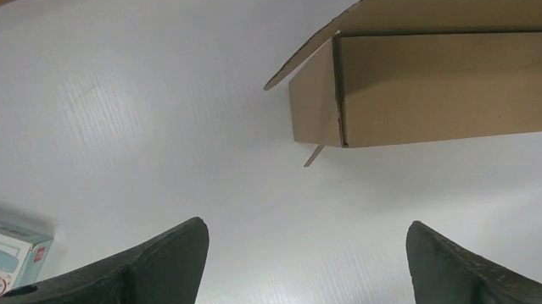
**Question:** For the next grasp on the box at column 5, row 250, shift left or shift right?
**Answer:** left

